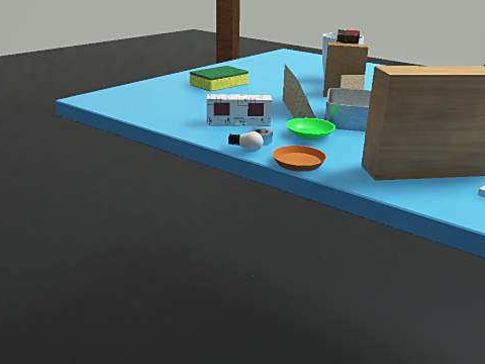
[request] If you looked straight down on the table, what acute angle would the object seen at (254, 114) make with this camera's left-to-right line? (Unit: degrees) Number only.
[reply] 3
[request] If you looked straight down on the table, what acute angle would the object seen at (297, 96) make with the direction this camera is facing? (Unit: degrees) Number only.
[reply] 6
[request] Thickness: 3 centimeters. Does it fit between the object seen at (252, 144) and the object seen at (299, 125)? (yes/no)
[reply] yes
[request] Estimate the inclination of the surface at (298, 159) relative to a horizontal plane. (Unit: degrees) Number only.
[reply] 5
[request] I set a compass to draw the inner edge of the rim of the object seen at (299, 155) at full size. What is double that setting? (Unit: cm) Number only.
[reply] 7
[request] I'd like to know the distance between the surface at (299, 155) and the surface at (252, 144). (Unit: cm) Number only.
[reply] 7
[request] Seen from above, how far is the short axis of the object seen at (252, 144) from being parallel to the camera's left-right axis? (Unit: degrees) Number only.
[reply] 76
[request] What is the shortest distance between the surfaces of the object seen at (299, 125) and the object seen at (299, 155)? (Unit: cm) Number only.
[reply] 4
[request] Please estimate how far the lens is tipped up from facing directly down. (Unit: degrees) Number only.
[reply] 65
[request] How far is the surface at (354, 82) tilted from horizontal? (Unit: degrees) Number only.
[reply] 75
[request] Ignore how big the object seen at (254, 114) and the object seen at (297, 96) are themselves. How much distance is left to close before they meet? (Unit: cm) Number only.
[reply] 5
